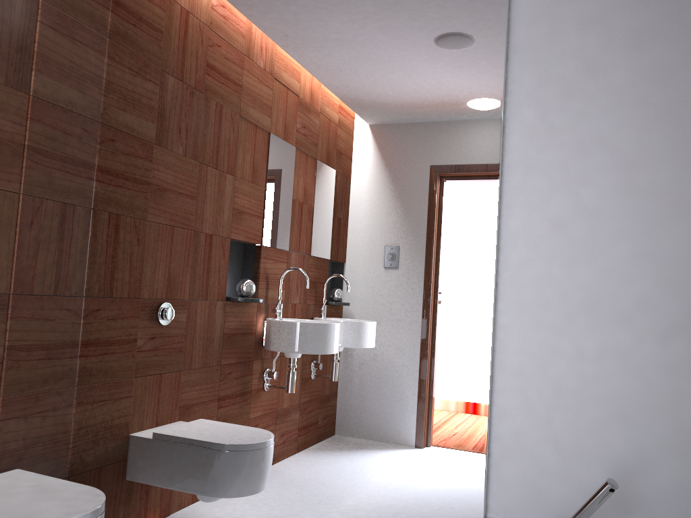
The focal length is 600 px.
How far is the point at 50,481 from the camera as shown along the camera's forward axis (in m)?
1.69

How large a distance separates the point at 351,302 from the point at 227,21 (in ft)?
3.44

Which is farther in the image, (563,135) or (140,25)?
(140,25)

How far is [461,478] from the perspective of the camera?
1603 millimetres

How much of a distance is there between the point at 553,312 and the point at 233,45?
133cm

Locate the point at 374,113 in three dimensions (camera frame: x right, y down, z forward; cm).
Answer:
(9, -43, 179)

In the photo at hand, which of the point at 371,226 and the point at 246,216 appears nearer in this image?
the point at 371,226

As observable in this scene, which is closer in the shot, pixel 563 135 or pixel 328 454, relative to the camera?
pixel 563 135

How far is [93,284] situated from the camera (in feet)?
6.99

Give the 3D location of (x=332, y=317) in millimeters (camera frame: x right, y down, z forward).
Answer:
(-39, 174, 1781)

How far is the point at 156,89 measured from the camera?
2.10 meters

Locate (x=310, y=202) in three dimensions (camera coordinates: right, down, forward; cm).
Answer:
(-11, -18, 184)

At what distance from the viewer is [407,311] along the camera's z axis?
170 cm

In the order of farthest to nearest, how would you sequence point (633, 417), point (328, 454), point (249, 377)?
point (249, 377)
point (328, 454)
point (633, 417)

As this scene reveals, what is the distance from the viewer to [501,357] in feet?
5.29

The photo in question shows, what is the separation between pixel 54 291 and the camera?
2.02m

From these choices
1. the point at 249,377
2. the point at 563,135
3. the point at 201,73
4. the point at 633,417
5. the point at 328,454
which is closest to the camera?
the point at 633,417

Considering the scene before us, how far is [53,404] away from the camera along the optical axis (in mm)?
2030

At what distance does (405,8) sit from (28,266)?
143 cm

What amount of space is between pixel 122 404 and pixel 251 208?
2.66 feet

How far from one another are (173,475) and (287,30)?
1.49 meters

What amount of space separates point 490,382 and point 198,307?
37.6 inches

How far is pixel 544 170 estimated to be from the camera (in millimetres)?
1613
